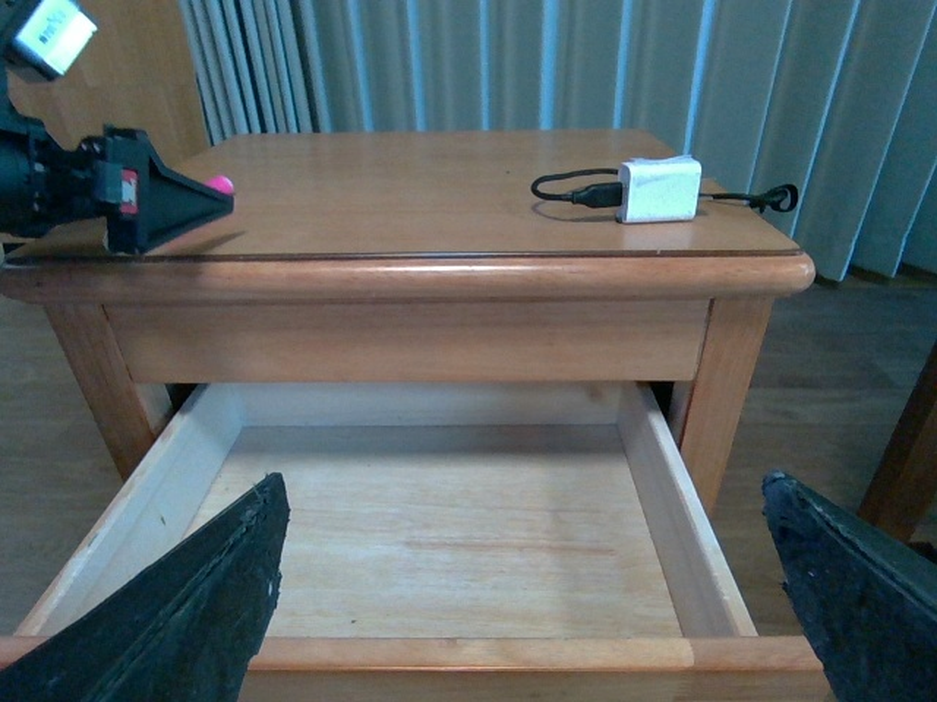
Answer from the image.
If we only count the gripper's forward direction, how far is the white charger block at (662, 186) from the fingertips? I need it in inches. 11.3 inches
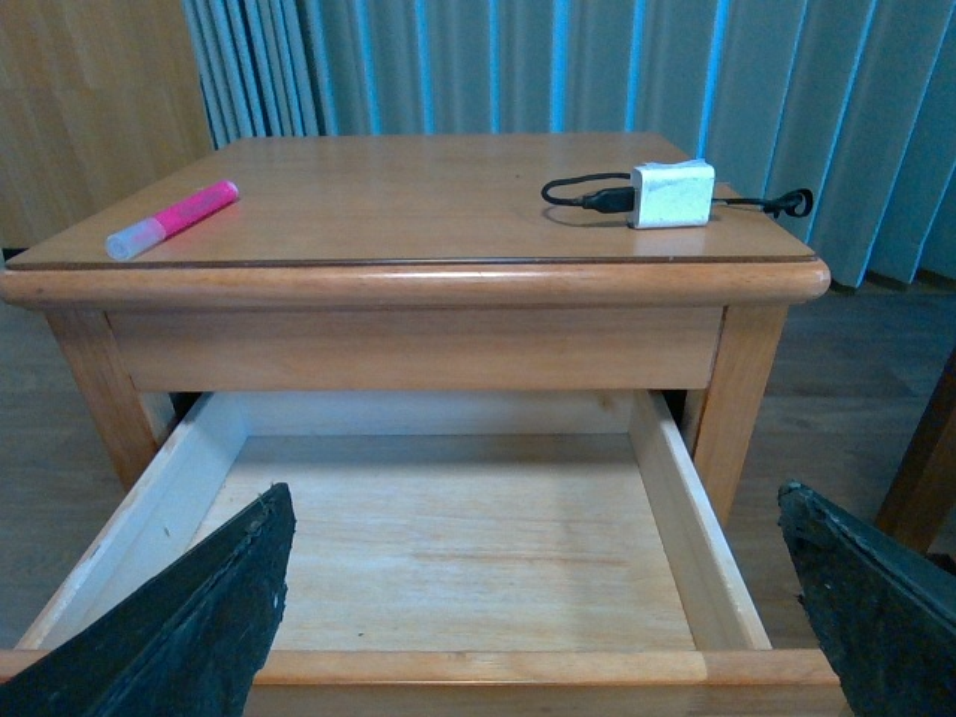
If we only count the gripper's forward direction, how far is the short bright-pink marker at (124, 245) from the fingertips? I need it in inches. 9.9 inches
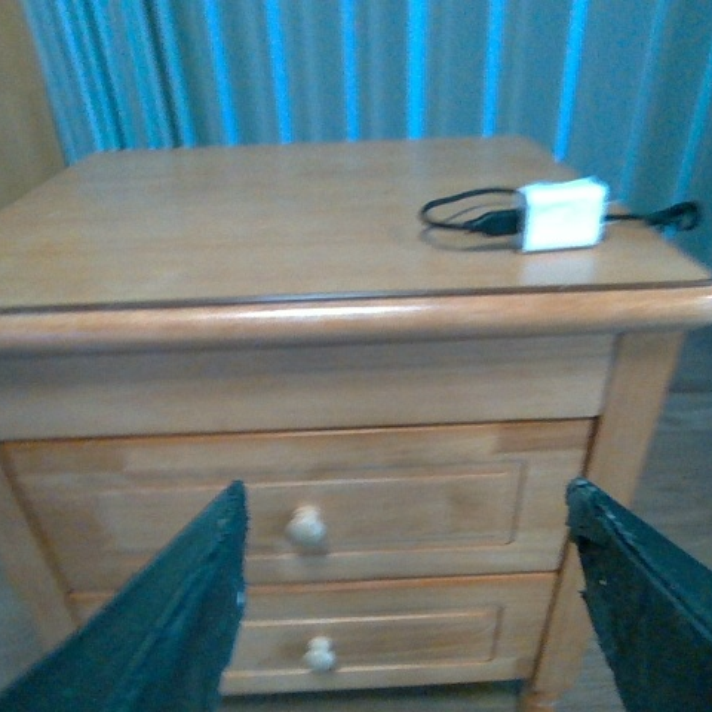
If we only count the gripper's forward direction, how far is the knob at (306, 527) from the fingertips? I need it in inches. 8.2 inches
